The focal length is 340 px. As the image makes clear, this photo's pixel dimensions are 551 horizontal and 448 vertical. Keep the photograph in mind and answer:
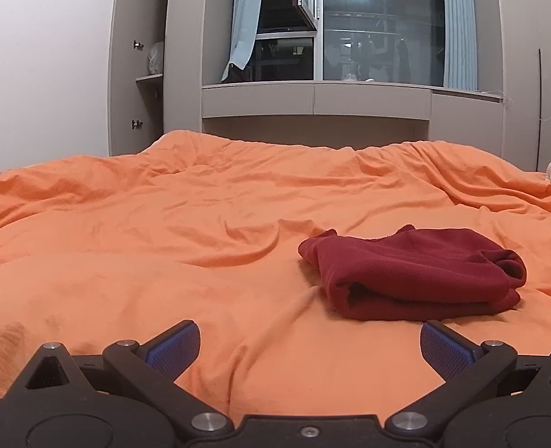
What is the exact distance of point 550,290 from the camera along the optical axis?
357mm

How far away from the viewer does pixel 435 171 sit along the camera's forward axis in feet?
3.151

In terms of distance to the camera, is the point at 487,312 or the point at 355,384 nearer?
the point at 355,384

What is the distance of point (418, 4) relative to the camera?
2.284 meters

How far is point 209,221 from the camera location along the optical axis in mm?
669

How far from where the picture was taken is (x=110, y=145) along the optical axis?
77.85 inches

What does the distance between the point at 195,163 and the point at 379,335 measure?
120.1 cm

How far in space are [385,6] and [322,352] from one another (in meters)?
3.009

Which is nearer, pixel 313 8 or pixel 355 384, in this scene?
pixel 355 384

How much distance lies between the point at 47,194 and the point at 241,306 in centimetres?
71.7

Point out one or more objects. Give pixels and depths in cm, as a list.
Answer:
- dark red garment (416,275): 26.8 cm
- orange bed cover (168,246): 55.8 cm

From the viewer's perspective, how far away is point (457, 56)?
197.3 cm

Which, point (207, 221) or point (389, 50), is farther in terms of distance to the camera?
point (389, 50)

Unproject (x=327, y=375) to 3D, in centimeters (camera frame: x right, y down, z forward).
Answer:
(3.1, 9.3, 19.5)

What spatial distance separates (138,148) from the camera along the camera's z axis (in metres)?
2.251

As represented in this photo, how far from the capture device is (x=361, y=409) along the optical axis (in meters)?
0.165

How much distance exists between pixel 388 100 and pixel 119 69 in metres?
1.707

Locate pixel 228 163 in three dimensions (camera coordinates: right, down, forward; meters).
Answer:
(-0.182, -0.232, 1.303)
